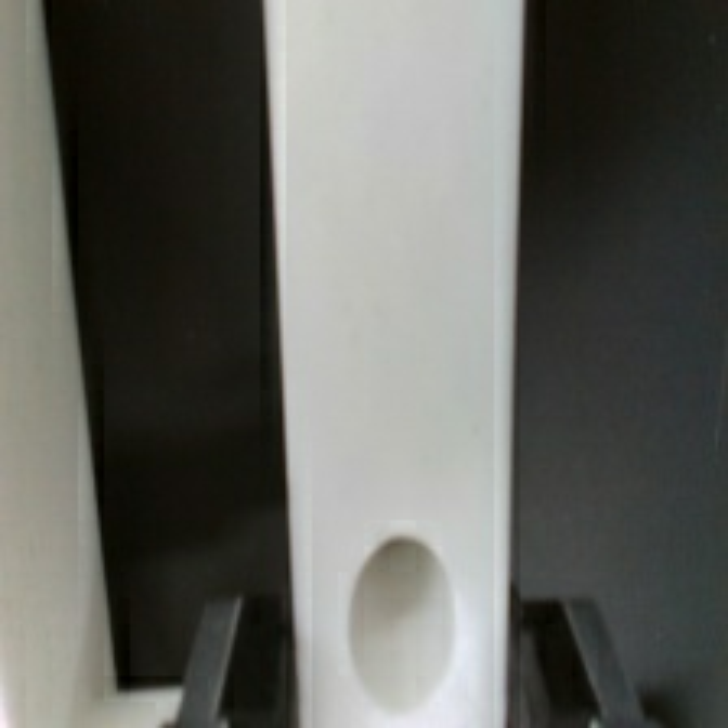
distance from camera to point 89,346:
10.4 cm.
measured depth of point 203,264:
10.5 cm.
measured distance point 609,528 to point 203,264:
9.6 cm.
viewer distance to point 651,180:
10.7 cm.
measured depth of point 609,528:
11.9 cm.
